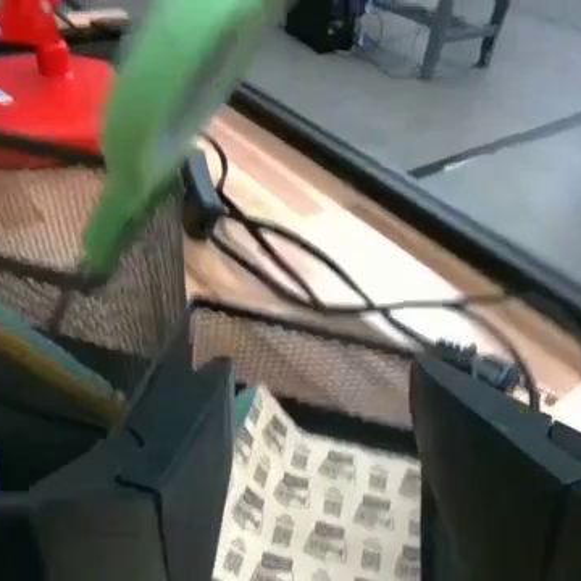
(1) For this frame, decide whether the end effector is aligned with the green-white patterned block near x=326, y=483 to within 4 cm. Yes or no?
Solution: no
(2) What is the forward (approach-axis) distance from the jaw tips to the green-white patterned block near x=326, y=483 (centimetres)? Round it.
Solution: roughly 5 cm
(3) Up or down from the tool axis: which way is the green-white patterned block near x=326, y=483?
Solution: down
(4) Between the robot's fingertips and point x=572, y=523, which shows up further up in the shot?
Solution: the robot's fingertips
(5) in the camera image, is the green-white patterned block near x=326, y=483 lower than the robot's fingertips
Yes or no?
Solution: yes
